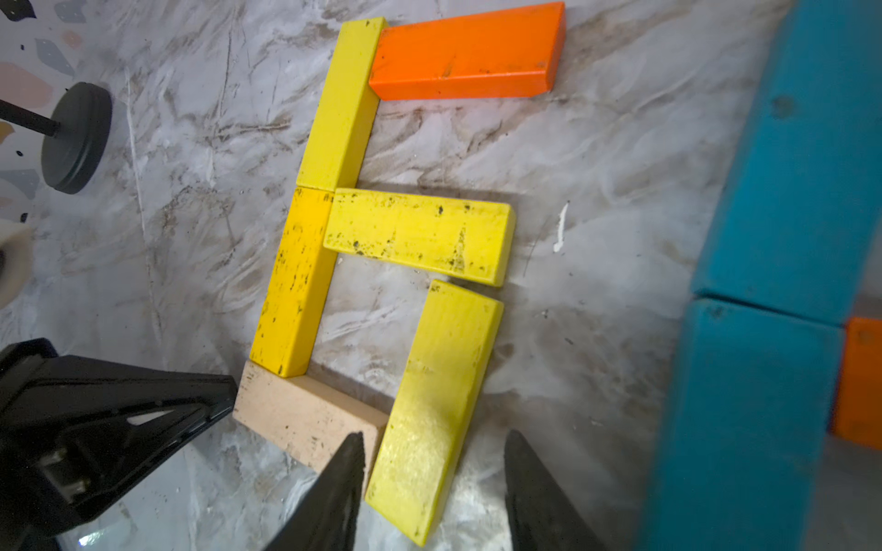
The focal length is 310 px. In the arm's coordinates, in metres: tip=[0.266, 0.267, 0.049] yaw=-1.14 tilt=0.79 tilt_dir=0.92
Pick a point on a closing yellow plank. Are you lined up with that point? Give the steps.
Closing yellow plank: pixel (439, 396)
Where the gripper would land if lowered vertically: (461, 432)
Error right in the image ≈ -0.009 m
Error up in the image ≈ 0.012 m
Image right, in the arm's axes = (cos(yaw), sin(yaw)) = (cos(-1.14), sin(-1.14)) = (0.418, -0.909)
Image up, in the arm's axes = (-sin(yaw), cos(yaw)) = (0.909, 0.418)
Move = error right × image right + error up × image up = -0.009 × (0.418, -0.909) + 0.012 × (0.909, 0.418) = (0.007, 0.013) m
New position = tip + move = (0.266, 0.267) + (0.007, 0.013) = (0.273, 0.280) m
Length of the move = √(0.007² + 0.013²) = 0.015 m
Lined up (within 0.02 m)? 0.015 < 0.02, so yes
